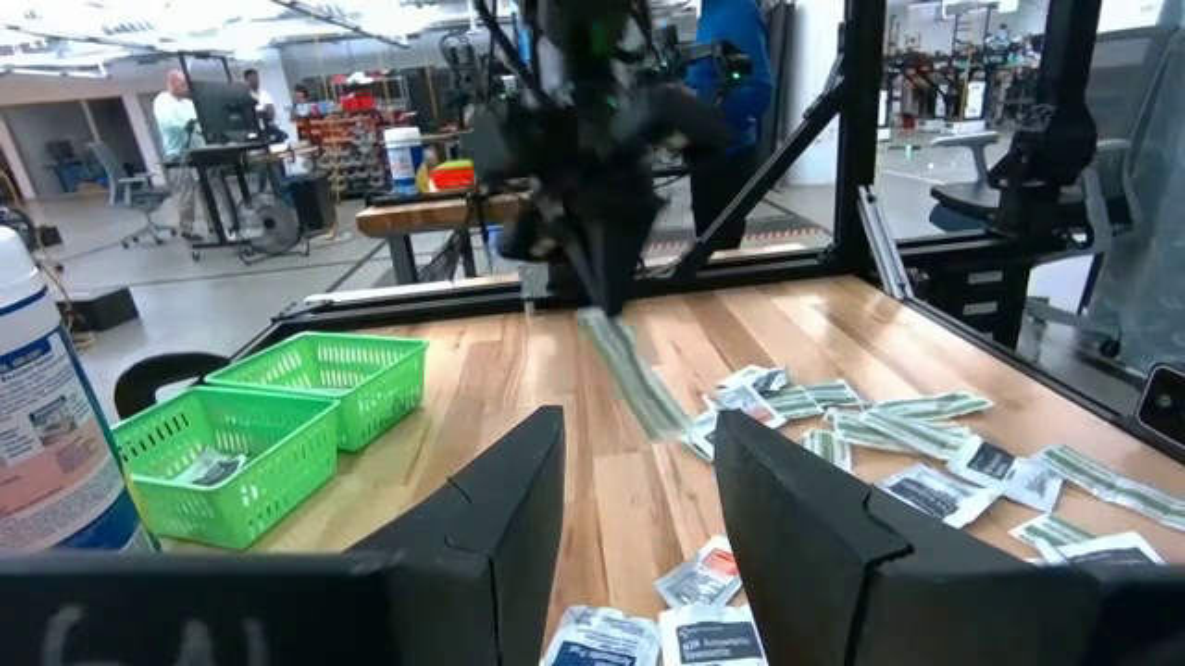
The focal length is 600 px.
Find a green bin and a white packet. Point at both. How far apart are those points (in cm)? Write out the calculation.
Green bin: pixel (326, 367), depth ≈ 58.5 cm
White packet: pixel (611, 639), depth ≈ 29.0 cm
Difference in the image plane ≈ 29.5 cm
Depth difference = 58.5 - 29.0 = 29.5 cm
Straight-line distance = √(difference in the image plane² + depth difference²) = √(29.5² + 29.5²) = 41.7 cm
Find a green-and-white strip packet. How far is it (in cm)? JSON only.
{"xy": [1076, 465], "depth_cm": 37.4}
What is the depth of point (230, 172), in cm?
481.7
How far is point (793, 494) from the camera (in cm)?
7.5
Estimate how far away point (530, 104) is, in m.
0.34
